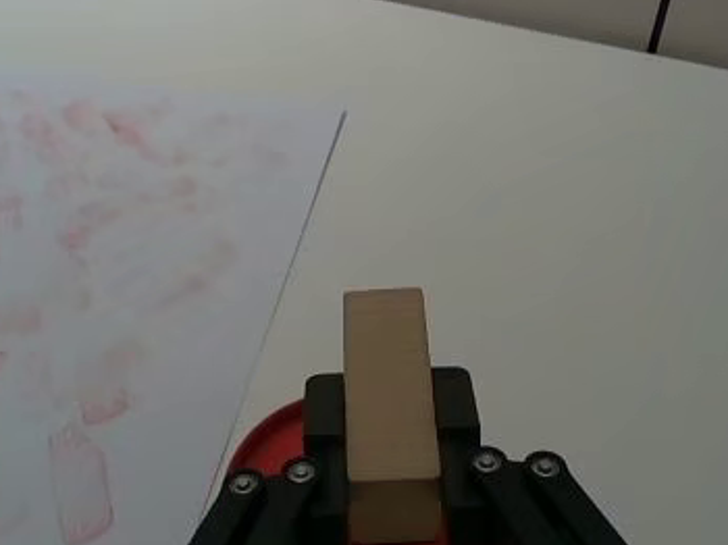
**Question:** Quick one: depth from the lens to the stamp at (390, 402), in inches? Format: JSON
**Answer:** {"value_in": 6.3}

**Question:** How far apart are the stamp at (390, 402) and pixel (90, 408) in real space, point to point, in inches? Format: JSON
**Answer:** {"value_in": 4.5}

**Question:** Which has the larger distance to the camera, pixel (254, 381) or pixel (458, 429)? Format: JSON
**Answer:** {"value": "pixel (254, 381)"}

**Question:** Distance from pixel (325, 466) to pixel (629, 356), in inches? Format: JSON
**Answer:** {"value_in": 5.6}

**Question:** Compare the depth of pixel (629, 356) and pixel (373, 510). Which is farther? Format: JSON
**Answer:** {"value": "pixel (629, 356)"}

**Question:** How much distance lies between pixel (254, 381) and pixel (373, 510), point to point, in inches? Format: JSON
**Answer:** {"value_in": 4.0}

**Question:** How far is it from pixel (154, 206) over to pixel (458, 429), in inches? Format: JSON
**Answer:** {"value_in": 7.0}

